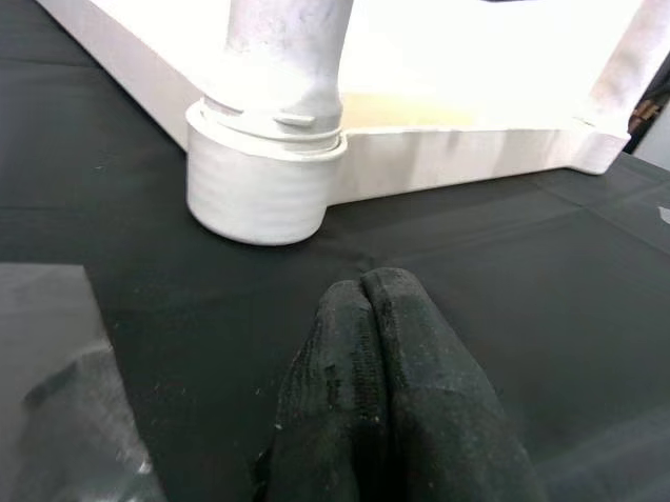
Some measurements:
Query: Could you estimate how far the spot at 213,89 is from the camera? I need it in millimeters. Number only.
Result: 147
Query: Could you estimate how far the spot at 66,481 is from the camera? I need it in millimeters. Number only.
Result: 70
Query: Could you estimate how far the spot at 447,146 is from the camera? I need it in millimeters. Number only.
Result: 258
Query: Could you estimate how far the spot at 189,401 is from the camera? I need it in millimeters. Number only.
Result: 101
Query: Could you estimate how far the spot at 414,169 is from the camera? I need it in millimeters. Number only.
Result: 246
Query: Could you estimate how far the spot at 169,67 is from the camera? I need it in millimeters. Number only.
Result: 183
